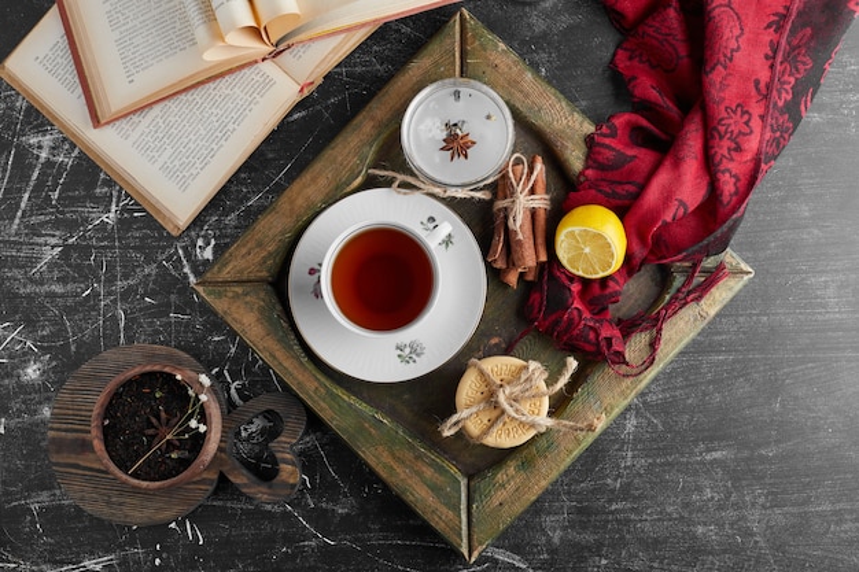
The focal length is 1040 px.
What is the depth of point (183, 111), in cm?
84.0
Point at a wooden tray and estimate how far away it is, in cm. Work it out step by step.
Pixel: (421, 402)
Edge pixels: (413, 61), (471, 558)
Size in pixels = sqrt((471 - 413)^2 + (558 - 61)^2) = 500 px
True size ≈ 38.1 cm
Distance = focal length * true size / size in pixels = 1040 * 38.1 / 500 = 79.2 cm
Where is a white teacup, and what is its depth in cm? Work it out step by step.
Pixel: (382, 276)
Edge pixels: (327, 306), (450, 231)
Size in pixels = sqrt((450 - 327)^2 + (306 - 231)^2) = 144 px
True size ≈ 10.8 cm
Distance = focal length * true size / size in pixels = 1040 * 10.8 / 144 = 78.0 cm
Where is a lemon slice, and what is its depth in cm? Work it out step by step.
Pixel: (590, 242)
Edge pixels: (579, 207), (603, 277)
Size in pixels = sqrt((603 - 579)^2 + (277 - 207)^2) = 74 px
True size ≈ 5.5 cm
Distance = focal length * true size / size in pixels = 1040 * 5.5 / 74 = 77.3 cm
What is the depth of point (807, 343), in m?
0.885
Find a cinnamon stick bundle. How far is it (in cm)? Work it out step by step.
Pixel: (527, 229)
Edge pixels: (513, 287), (523, 158)
Size in pixels = sqrt((523 - 513)^2 + (287 - 158)^2) = 129 px
True size ≈ 9.8 cm
Distance = focal length * true size / size in pixels = 1040 * 9.8 / 129 = 79.0 cm
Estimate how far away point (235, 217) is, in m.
0.856
